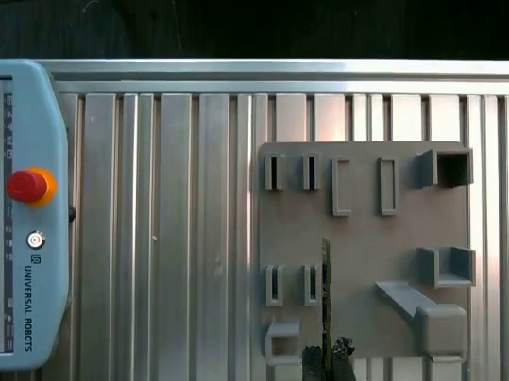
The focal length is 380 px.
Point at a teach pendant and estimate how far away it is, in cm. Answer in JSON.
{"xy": [28, 212], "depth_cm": 34.4}
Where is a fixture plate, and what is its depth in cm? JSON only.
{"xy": [364, 259], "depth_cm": 37.5}
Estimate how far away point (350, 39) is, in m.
1.159
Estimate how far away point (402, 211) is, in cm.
37.5
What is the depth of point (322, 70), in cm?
38.2
